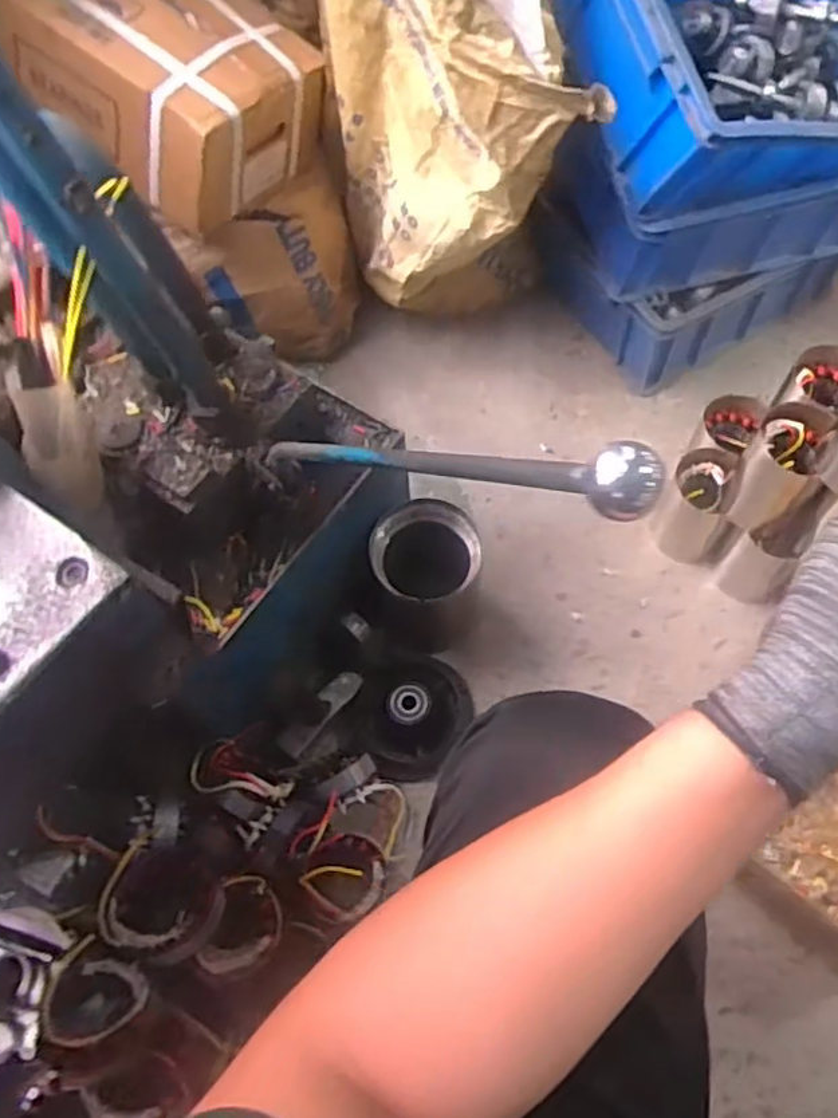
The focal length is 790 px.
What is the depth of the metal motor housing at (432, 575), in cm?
89.6
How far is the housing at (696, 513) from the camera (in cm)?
98.5
